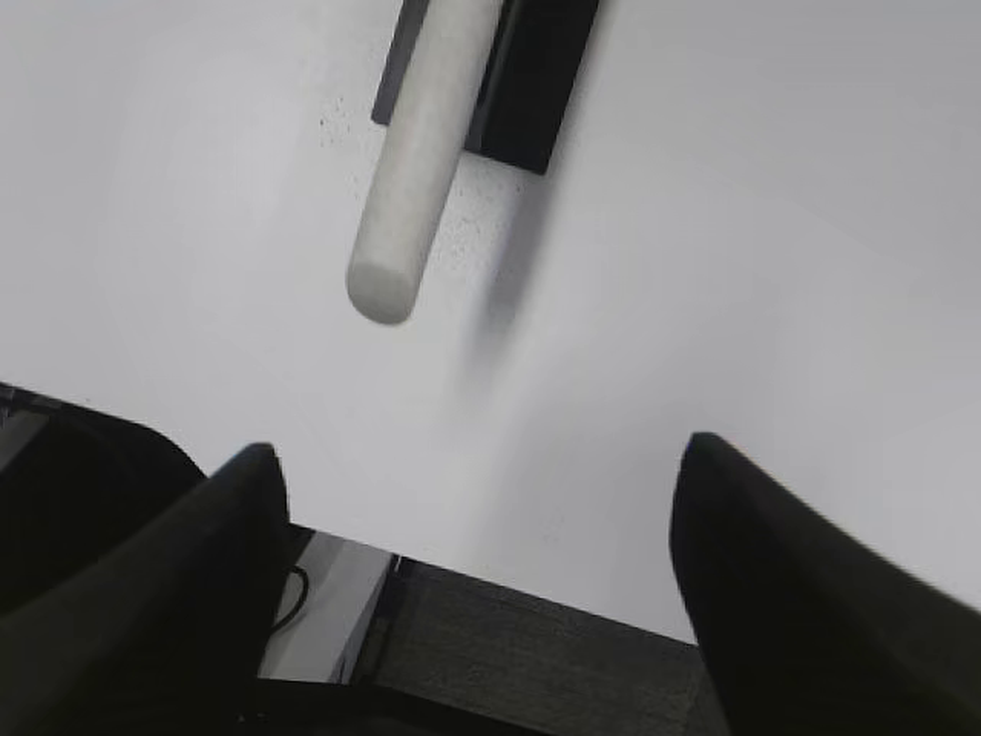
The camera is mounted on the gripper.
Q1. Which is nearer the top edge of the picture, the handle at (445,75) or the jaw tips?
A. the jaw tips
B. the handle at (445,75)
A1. B.

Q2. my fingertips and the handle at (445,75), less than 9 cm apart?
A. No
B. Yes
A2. A.

